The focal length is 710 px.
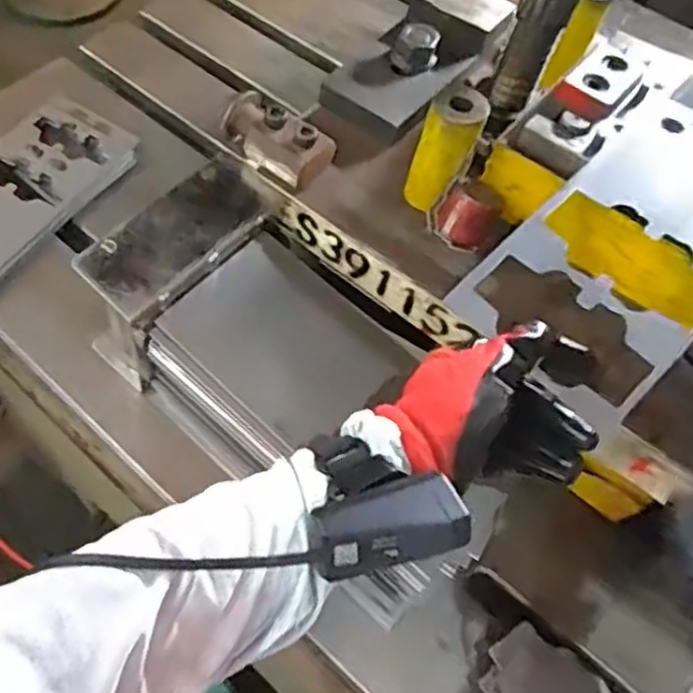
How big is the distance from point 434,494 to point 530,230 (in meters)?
0.212

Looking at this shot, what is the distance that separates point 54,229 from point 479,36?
0.442 meters

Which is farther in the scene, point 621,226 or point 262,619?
point 621,226

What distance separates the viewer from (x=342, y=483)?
1.184 feet

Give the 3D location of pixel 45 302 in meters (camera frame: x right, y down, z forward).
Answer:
(-0.293, -0.044, 0.658)

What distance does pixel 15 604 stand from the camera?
29.8 cm

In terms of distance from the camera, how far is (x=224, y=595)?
333 millimetres

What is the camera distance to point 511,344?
0.427m

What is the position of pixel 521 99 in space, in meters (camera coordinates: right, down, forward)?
(0.136, -0.198, 0.576)

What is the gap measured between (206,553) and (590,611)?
361mm

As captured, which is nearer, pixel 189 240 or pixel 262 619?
pixel 262 619

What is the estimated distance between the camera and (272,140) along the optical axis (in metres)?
0.550

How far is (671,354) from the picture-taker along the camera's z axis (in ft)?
1.481

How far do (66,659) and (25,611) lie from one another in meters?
0.027

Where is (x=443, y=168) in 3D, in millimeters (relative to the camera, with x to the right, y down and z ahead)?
(69, -134, 532)

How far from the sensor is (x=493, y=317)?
46.4 centimetres

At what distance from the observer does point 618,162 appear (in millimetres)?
509

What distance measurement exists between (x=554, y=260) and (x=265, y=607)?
278 mm

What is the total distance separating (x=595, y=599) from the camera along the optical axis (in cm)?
58.2

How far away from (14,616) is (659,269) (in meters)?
0.458
